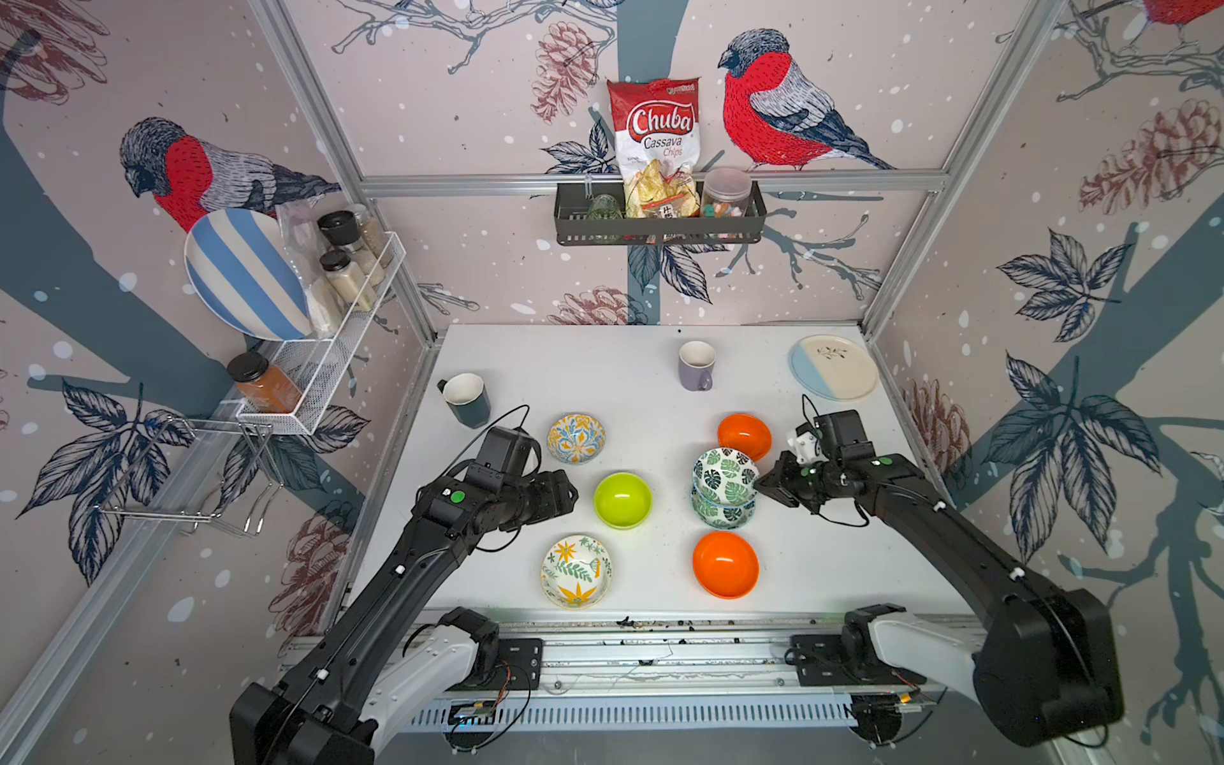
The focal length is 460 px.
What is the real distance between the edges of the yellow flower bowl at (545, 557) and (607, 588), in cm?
12.1
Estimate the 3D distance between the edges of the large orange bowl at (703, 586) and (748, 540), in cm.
11.3
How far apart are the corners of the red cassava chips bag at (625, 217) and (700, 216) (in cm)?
15.0
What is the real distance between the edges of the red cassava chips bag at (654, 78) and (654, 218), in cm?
23.4
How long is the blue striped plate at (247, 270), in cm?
19.5
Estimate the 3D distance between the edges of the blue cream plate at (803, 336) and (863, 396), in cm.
20.9
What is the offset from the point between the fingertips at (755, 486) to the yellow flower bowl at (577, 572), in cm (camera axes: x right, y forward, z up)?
-32.1, -0.7, -15.1
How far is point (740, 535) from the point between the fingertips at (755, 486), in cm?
10.1
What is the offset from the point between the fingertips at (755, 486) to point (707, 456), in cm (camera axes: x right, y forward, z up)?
-8.0, 4.4, 4.6
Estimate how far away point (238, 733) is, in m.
0.385
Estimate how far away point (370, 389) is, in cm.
102.0
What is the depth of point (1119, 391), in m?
0.648
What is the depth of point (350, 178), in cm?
91.3
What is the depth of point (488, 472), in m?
0.584
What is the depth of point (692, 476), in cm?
85.4
